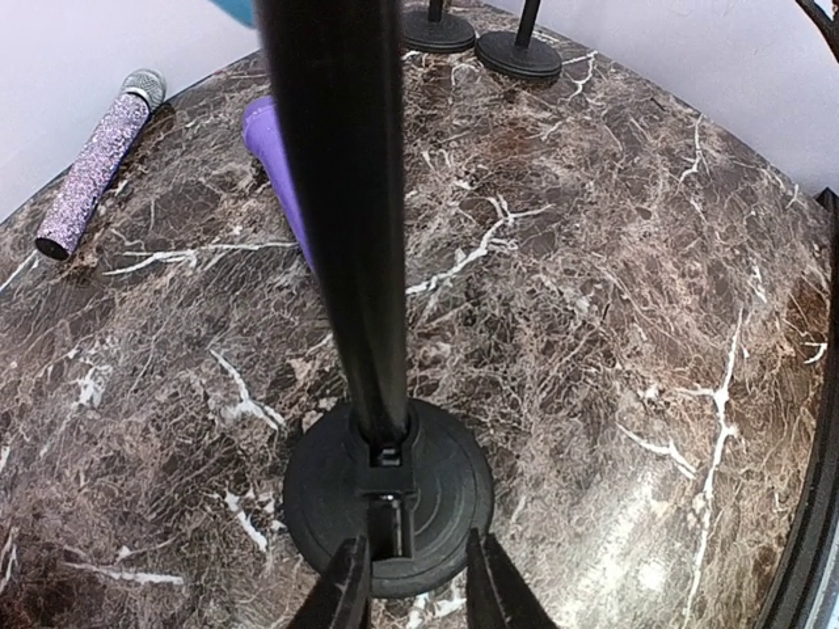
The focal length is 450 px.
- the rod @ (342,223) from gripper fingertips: 80 millimeters
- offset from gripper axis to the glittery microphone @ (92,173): left: 274 millimeters, then up: 74 millimeters
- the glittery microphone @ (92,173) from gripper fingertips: 387 millimeters
